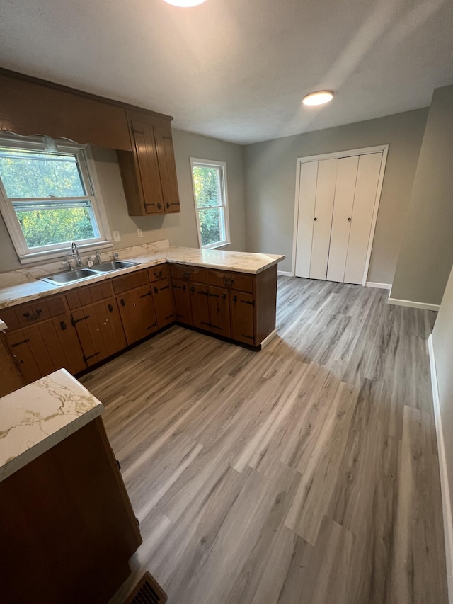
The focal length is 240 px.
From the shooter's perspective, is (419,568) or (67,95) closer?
(419,568)

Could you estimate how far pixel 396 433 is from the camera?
63.0 inches

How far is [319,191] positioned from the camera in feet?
13.1

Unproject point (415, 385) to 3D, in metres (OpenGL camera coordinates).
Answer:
(1.59, -0.70, -1.99)

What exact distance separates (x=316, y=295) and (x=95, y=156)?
3.46 m

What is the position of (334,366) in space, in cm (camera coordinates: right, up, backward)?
(103, -61, -226)

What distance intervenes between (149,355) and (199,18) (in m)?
2.59

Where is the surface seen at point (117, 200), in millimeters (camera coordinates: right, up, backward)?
(-1288, 1200, -2797)

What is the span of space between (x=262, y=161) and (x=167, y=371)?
4093 millimetres

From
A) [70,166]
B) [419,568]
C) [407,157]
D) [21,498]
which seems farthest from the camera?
[407,157]

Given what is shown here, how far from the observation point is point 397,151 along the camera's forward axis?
10.8ft

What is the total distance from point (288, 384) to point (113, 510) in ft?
4.99

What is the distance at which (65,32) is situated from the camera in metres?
1.38

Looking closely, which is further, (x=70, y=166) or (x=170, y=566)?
(x=70, y=166)

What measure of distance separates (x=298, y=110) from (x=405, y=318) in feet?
9.39

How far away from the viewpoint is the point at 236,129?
347 cm

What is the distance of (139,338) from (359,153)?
4.04 metres

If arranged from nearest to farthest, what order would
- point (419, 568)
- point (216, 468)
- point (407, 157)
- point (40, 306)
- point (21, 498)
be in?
1. point (21, 498)
2. point (419, 568)
3. point (216, 468)
4. point (40, 306)
5. point (407, 157)

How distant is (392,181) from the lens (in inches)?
135

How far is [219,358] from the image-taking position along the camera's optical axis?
245 centimetres

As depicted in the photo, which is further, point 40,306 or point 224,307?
point 224,307

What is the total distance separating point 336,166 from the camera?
375 centimetres

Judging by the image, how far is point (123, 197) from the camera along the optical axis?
285cm
